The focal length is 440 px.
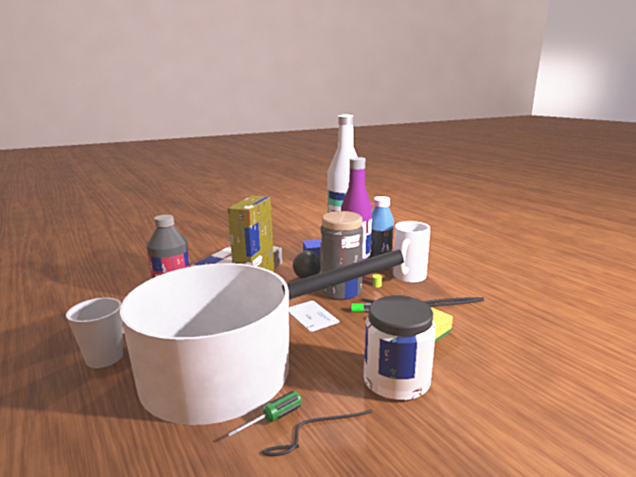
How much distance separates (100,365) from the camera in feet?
2.00

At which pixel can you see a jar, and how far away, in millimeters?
[398, 347], 502 millimeters

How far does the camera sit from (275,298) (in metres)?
0.62

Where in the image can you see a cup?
[97, 332]

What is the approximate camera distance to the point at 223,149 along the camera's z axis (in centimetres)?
249.0

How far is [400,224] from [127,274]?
556mm

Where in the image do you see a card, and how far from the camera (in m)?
(312, 315), 0.730 m

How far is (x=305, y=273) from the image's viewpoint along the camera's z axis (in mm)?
835

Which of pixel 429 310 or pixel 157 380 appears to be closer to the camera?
pixel 157 380

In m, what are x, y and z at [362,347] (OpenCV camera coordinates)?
(0.067, 0.161, 0.641)

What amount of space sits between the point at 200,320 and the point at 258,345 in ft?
0.65

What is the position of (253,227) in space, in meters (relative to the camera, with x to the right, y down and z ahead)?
(-0.105, -0.018, 0.718)

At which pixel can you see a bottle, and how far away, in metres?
(381, 228), 0.867 metres

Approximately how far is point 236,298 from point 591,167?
1.93 m

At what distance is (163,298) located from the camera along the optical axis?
0.62 meters

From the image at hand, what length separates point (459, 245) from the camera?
102.8 cm

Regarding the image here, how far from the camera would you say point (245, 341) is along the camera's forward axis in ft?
1.60

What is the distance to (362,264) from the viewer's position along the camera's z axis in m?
0.60

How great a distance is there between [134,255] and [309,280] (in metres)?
0.57

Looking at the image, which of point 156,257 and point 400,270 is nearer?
point 156,257

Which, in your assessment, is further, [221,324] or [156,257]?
[156,257]
